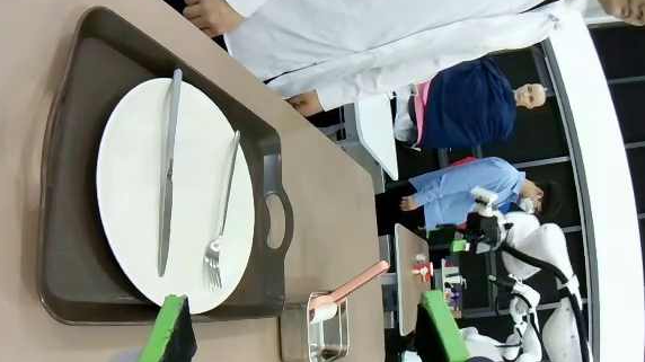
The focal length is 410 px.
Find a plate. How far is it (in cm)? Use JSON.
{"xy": [131, 171], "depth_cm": 36.8}
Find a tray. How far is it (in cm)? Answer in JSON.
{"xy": [82, 285], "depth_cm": 31.2}
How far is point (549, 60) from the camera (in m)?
4.44
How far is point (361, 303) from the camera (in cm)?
100.9
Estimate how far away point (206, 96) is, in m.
0.48
